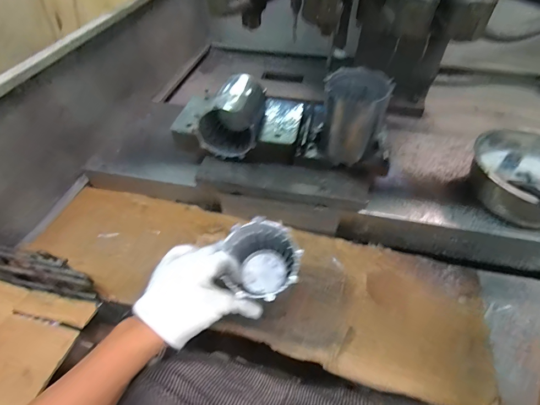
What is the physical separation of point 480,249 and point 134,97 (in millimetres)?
881

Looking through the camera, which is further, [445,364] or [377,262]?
[377,262]

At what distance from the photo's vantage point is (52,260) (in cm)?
43.5

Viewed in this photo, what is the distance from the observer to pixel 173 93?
40.06 inches

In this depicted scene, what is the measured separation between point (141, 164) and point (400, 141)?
53.4 centimetres

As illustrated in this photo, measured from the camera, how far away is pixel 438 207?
0.541 metres

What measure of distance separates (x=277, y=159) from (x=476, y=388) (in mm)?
420

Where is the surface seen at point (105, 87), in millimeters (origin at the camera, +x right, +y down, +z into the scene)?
(-387, -272, 745)

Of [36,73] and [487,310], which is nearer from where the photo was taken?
[487,310]

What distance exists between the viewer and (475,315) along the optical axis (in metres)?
0.457

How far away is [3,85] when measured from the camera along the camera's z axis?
1.603 ft

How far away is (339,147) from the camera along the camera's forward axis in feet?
1.669

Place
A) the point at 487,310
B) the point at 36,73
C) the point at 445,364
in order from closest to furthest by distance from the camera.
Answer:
the point at 445,364 < the point at 487,310 < the point at 36,73

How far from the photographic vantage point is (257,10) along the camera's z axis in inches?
11.37

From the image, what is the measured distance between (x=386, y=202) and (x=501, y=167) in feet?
0.694

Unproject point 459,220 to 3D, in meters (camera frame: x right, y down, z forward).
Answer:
(0.312, 0.030, 0.518)

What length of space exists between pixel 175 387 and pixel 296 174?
0.453 m

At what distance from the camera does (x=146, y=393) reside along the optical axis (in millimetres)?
554

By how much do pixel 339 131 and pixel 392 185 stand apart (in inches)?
6.50

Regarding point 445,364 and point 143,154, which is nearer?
point 445,364

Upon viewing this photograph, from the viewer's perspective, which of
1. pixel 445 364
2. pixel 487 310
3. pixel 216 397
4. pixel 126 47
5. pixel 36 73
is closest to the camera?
pixel 445 364

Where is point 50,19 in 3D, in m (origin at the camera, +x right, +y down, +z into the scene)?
(-0.996, -0.832, 1.435)

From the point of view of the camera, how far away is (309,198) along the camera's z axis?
51.8 cm
